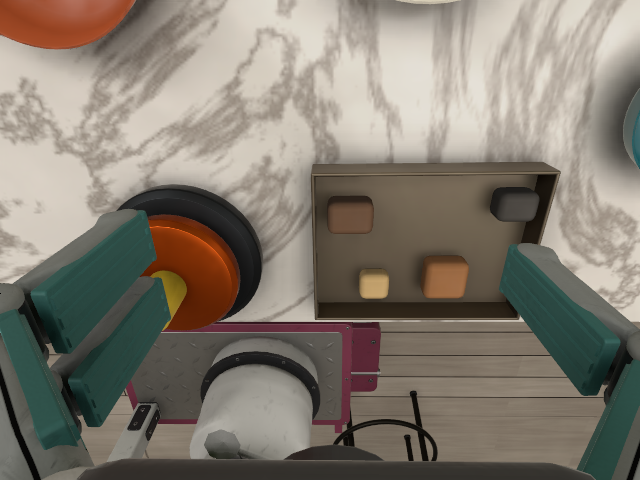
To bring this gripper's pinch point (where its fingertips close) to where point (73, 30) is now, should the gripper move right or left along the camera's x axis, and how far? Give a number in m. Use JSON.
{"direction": "left", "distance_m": 0.213}

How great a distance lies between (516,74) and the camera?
35.2cm

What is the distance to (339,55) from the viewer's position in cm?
34.7

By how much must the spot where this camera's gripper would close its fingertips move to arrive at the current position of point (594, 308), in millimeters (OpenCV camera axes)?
(65, 8, -39)

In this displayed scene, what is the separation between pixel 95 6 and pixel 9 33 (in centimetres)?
6.9

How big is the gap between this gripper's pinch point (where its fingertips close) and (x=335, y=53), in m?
0.281

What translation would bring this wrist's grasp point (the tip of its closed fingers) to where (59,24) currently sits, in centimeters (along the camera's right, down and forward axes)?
(-22.6, -19.4, 18.9)

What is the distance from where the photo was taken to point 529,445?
205.5 centimetres

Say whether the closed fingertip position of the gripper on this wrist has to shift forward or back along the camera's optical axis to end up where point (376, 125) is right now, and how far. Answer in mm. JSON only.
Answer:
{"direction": "forward", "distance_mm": 243}

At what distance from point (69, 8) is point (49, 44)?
49mm

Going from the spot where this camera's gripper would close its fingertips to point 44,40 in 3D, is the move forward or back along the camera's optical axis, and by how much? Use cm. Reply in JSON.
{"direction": "forward", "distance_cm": 17.1}

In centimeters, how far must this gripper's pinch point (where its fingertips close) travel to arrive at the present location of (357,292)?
33.8

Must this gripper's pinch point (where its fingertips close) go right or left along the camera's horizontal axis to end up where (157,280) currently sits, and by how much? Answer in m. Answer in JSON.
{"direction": "left", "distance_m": 0.061}

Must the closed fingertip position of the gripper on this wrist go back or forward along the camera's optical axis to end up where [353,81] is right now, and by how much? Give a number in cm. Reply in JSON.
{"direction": "forward", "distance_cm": 22.5}

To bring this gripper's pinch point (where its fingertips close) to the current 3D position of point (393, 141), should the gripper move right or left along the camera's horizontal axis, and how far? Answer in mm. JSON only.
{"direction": "right", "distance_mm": 71}

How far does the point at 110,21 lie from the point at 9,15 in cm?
8.0

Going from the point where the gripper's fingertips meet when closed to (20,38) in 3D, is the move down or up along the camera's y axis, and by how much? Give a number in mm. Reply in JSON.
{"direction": "up", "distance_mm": 169}

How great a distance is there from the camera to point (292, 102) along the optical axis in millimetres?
367

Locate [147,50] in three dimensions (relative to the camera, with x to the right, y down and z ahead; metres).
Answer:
(-0.160, -0.176, 0.348)

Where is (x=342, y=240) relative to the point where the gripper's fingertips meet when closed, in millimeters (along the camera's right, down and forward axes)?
(22, -9, 298)
